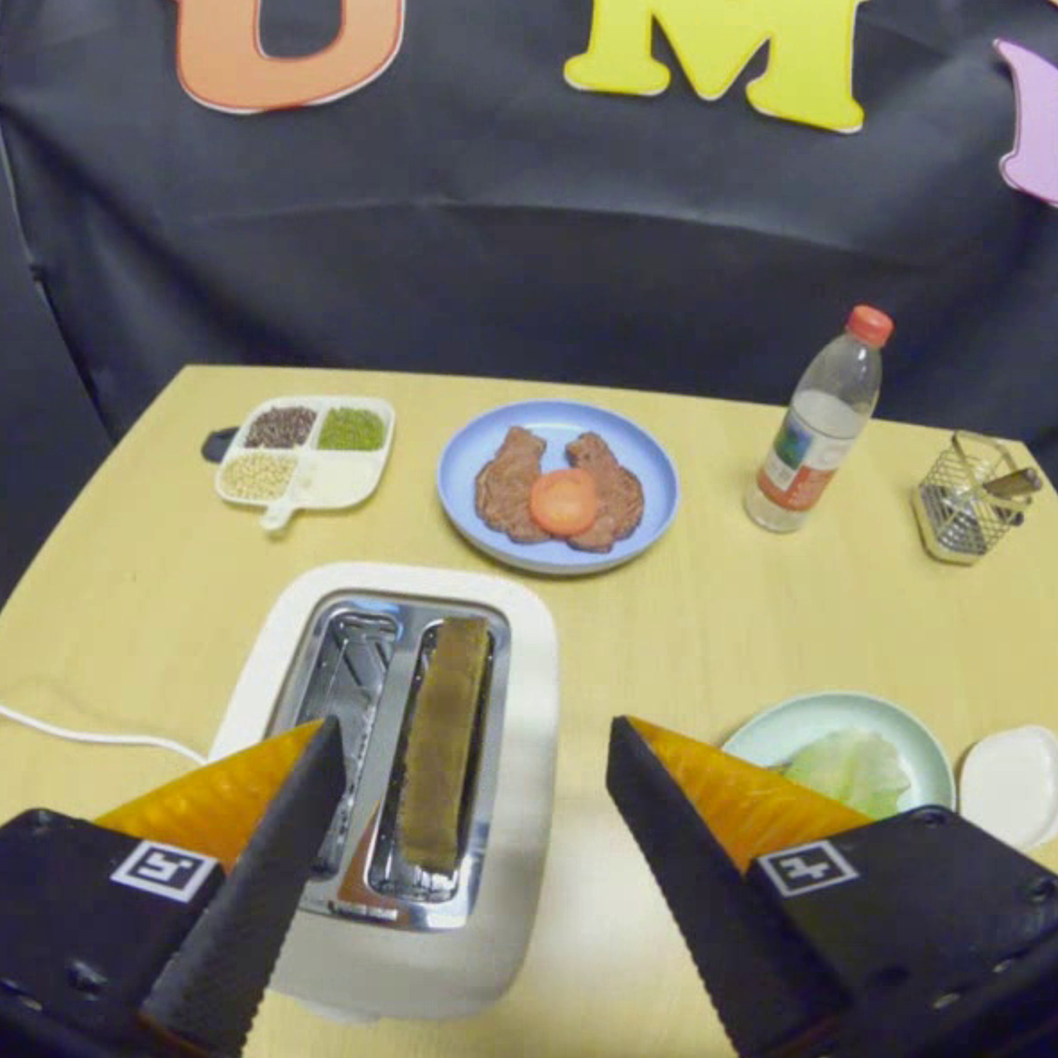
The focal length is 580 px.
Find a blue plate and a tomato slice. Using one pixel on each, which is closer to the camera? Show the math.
Blue plate: at (558, 422), depth ~ 56.0 cm
Tomato slice: at (565, 502), depth ~ 46.2 cm
Depths: 46.2 < 56.0
Answer: tomato slice
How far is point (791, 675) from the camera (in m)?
0.36
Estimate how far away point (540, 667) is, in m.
0.21
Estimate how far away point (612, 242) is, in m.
0.62
